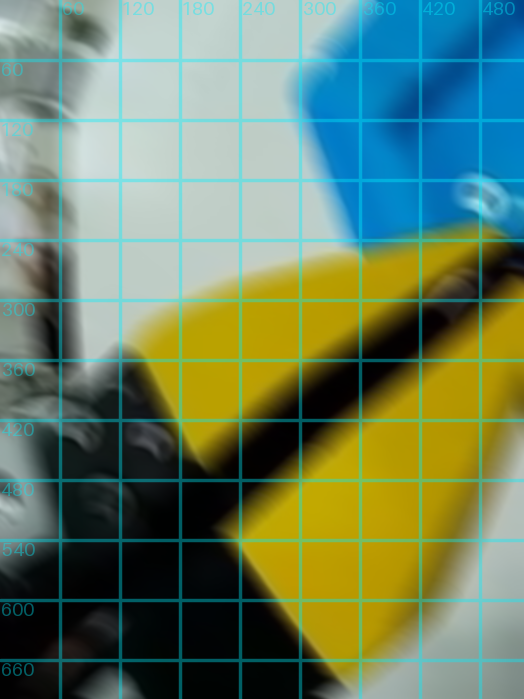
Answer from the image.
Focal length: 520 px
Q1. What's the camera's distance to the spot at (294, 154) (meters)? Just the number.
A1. 0.304

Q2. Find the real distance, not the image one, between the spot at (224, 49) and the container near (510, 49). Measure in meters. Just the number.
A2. 0.295

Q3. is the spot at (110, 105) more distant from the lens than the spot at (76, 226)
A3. No

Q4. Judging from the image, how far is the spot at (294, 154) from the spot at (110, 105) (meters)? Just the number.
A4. 0.534

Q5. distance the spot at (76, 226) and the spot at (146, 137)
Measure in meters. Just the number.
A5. 0.331

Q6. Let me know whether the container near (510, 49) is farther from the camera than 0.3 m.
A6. No

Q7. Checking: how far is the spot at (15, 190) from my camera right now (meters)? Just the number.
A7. 1.853

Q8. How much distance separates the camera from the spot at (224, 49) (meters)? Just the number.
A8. 0.393

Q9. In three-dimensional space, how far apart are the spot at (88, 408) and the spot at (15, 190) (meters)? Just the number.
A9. 2.135

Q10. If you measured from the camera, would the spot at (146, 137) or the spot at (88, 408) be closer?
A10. spot at (88, 408)

